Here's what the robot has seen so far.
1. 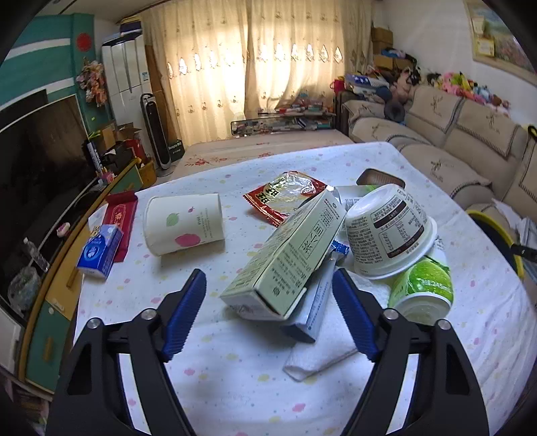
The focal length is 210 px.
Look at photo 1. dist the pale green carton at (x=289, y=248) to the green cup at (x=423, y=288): 101 mm.
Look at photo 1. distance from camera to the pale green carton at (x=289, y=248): 133 mm.
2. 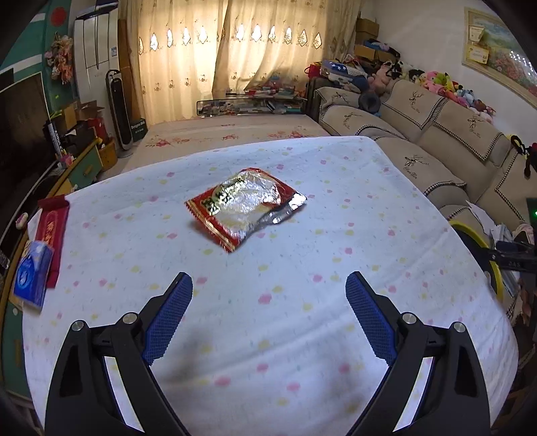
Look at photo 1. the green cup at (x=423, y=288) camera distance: 105 mm.
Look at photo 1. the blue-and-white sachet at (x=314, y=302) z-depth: 137 mm.
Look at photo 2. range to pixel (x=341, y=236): 205 mm.
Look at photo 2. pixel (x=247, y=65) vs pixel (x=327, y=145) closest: Pixel (x=327, y=145).
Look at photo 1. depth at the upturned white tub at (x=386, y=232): 137 mm.
